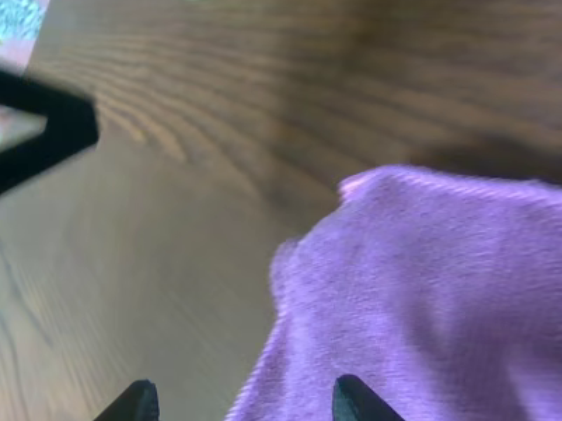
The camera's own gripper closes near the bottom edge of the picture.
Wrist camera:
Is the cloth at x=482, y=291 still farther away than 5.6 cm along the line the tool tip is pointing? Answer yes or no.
No.
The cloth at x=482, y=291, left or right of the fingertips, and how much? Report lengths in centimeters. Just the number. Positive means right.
6.3
